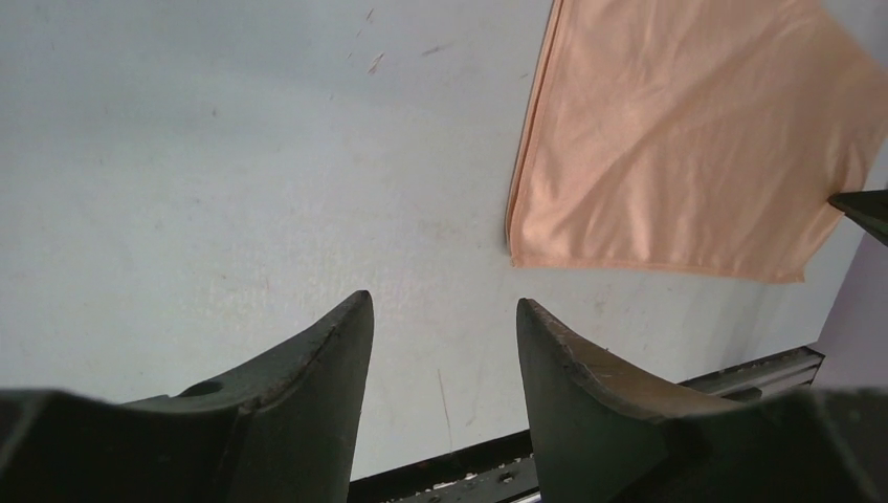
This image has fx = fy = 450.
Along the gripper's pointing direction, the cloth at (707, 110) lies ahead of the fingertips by 9.0 in.
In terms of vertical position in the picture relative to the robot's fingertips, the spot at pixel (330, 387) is further down.
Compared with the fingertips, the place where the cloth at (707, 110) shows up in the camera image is higher.
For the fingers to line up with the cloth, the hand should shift 8.2 in right.
